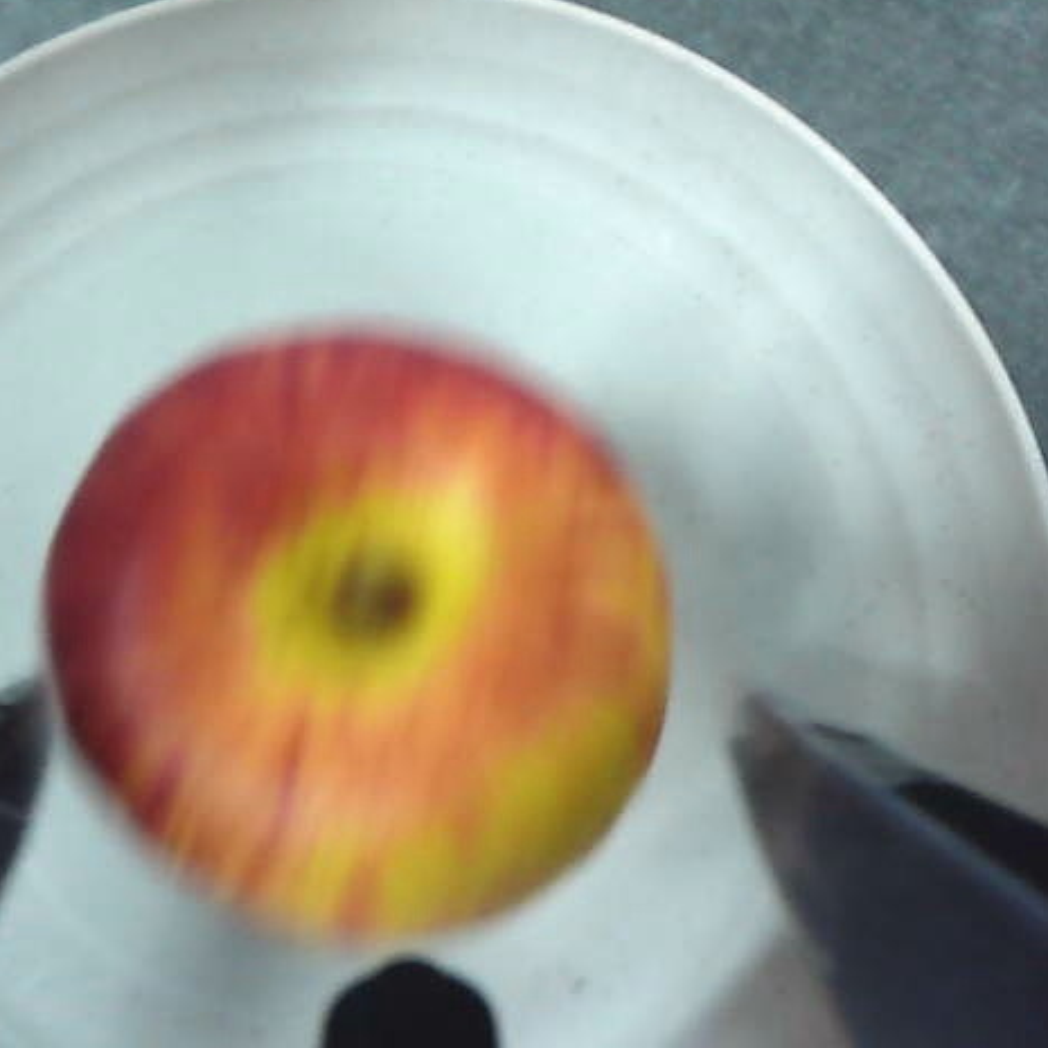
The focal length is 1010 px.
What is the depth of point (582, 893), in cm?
14.7
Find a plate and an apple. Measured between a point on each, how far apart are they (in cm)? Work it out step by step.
Plate: pixel (503, 167), depth ≈ 17.0 cm
Apple: pixel (359, 587), depth ≈ 9.4 cm
Offset in the image plane ≈ 6.7 cm
Depth offset = 17.0 − 9.4 = 7.6 cm
Distance = √(offset in the image plane² + depth offset²) = √(6.7² + 7.6²) = 10.1 cm
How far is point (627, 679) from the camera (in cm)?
9.2
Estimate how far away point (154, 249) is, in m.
0.183
